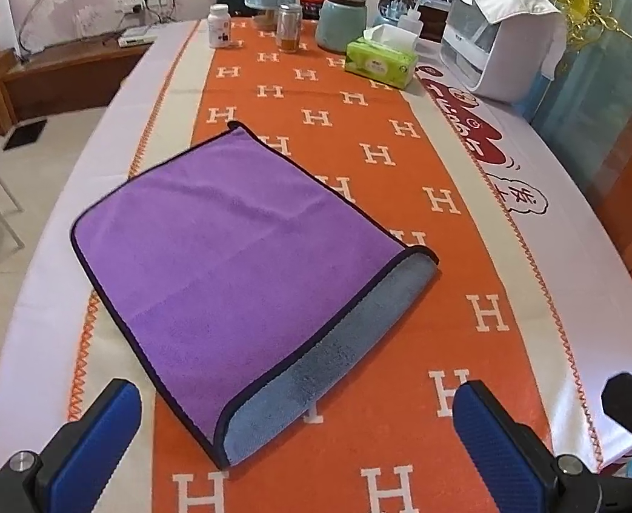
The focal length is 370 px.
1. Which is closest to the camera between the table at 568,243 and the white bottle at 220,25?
The table.
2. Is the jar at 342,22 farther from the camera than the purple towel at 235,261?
Yes.
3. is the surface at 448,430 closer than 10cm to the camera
No.
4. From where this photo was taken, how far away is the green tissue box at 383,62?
About 66.7cm.
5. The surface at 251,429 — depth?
About 25.9cm.
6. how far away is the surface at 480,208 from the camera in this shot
About 49.3cm.
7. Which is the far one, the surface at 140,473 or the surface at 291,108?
The surface at 291,108.
